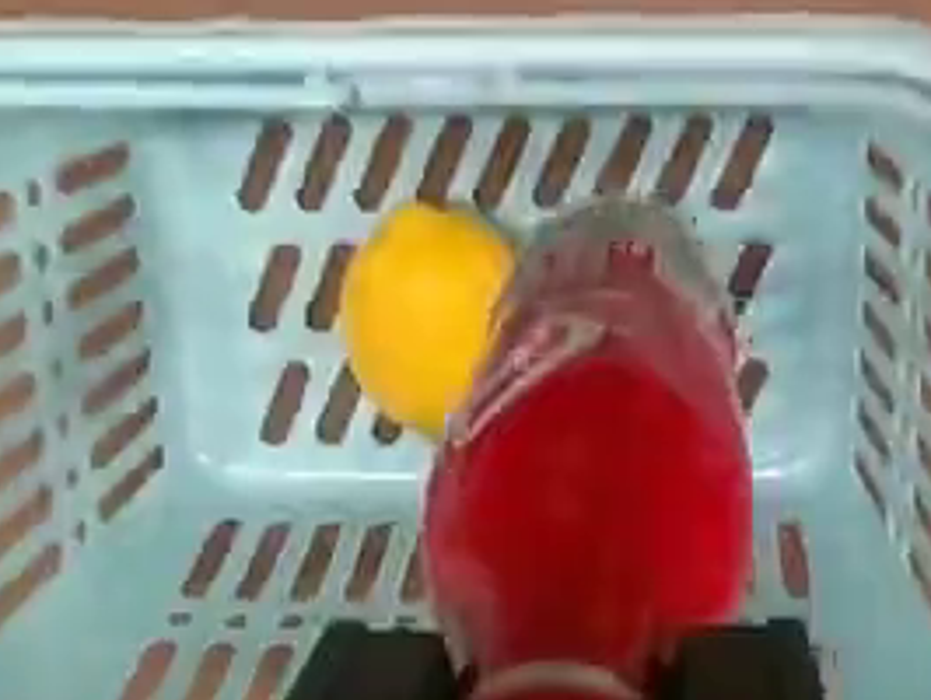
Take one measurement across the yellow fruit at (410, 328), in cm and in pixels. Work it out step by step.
Actual span ≈ 7.6 cm
Opposite edges: (382, 414), (450, 208)
Apparent span = √((450 - 382)² + (414 - 208)²) = 217 px
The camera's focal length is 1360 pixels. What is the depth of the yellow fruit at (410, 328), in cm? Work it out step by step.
Depth = focal length × actual span / apparent span = 1360 × 7.6 / 217 = 47.6 cm
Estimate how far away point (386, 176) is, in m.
0.496
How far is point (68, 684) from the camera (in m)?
0.408
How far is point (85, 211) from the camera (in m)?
0.445
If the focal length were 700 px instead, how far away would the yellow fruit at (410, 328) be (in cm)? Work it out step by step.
Depth = focal length × actual span / apparent span = 700 × 7.6 / 217 = 24.5 cm
